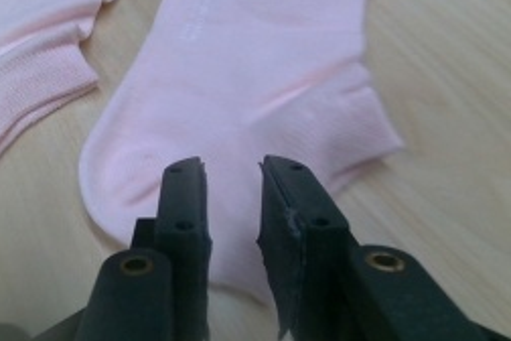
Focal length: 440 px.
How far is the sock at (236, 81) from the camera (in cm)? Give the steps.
Real size ≈ 9.7 cm
Opposite edges: (148, 37), (382, 154)
Size in the image = sqrt((382 - 148)^2 + (154 - 37)^2) = 262 px
Distance = focal length * real size / size in the image = 440 * 9.7 / 262 = 16.3 cm
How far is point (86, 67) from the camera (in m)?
0.16
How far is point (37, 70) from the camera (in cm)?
16.5
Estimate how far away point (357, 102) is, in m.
0.15
